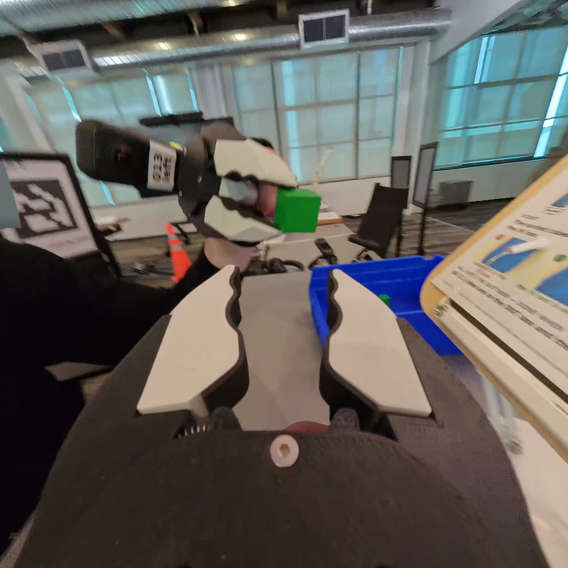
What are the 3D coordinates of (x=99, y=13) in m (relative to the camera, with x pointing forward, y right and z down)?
(2.528, -1.960, -2.873)

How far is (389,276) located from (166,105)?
17.520 feet

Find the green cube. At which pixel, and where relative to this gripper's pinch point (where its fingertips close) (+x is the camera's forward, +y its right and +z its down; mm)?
(296, 210), offset (15, 8, -41)

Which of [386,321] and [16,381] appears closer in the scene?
[386,321]

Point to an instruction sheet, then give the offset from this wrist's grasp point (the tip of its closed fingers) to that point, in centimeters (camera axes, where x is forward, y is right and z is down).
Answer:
(507, 292), offset (5.0, 18.1, 1.4)

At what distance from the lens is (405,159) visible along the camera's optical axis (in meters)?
1.470

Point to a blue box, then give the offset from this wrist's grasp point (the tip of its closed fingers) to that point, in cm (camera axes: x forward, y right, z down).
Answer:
(399, 276), offset (39.8, 26.3, -0.9)

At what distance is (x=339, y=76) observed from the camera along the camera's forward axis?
14.050ft

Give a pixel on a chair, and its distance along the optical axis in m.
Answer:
(381, 215), 1.315 m

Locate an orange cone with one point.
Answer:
(176, 255)

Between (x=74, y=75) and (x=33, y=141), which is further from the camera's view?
(x=33, y=141)

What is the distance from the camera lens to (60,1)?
2.343 m

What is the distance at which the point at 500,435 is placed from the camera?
0.805 ft

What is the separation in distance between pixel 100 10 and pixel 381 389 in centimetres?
426.8

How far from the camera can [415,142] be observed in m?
4.419

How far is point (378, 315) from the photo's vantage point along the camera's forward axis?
0.093 metres

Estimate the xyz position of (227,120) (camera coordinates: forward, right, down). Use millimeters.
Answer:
(3343, -786, -2289)

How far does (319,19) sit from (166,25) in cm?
220.3

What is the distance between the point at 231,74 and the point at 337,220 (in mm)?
4043

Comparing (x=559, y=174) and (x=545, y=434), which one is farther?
(x=559, y=174)

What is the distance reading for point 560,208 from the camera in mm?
199

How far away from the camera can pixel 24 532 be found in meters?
0.243
